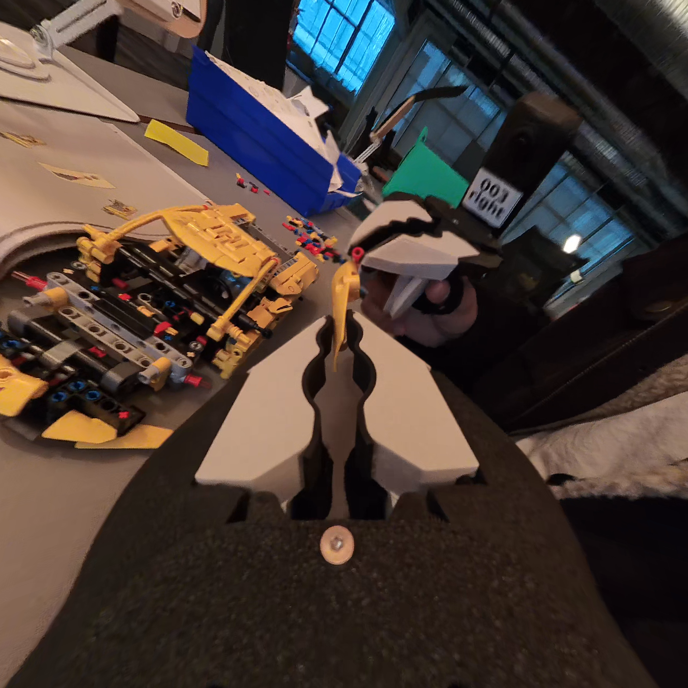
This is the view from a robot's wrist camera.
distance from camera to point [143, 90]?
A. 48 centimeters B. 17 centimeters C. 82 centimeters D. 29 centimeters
A.
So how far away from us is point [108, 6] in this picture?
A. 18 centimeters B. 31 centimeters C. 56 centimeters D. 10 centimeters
B.
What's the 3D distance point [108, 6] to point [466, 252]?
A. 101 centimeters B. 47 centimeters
B.
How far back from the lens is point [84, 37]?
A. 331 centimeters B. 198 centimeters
B.
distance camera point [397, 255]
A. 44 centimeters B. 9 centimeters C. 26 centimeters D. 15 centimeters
D.
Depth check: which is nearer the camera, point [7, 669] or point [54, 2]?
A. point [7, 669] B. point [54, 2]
A.
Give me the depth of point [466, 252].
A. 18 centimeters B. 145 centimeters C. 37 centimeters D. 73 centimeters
A.
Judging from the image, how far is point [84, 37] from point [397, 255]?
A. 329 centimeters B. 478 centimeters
A.
